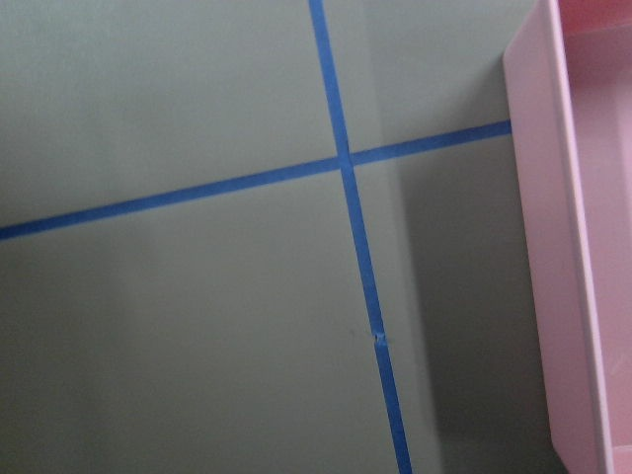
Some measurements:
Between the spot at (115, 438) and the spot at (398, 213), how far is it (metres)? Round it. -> Approx. 0.29m.
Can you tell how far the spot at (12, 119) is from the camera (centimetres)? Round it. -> Approx. 36cm.
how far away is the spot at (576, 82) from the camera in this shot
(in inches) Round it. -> Approx. 12in.
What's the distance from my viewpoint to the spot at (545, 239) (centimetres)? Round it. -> Approx. 28cm.
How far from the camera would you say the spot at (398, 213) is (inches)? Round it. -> Approx. 13in.
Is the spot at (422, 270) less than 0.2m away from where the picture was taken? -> No.
